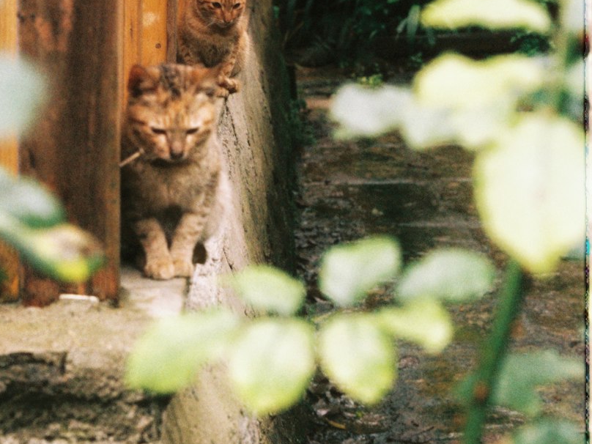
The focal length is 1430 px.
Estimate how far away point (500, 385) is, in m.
1.049
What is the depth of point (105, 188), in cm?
166.7
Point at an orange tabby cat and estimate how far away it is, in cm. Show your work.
Position in the image: (169, 163)
Endpoints: (163, 277), (174, 63)
Apparent span = sqrt((174 - 163)^2 + (277 - 63)^2) = 214 px
Actual span ≈ 28.7 cm
Depth = focal length * actual span / apparent span = 1430 * 28.7 / 214 = 191.8 cm
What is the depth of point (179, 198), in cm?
192.7
